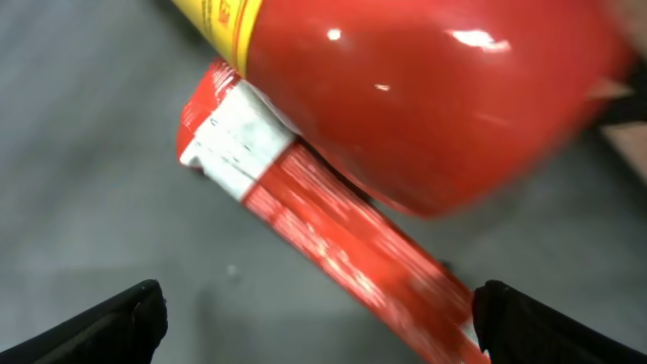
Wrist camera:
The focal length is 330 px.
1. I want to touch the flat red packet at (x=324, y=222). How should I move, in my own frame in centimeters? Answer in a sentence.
Measured from the fingertips in the gripper frame, the flat red packet at (x=324, y=222) lies 0.1 centimetres right, 1.6 centimetres up and 1.6 centimetres forward.
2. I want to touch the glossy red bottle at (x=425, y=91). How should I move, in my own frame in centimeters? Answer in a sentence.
Measured from the fingertips in the gripper frame, the glossy red bottle at (x=425, y=91) lies 1.7 centimetres right, 6.3 centimetres up and 1.9 centimetres back.
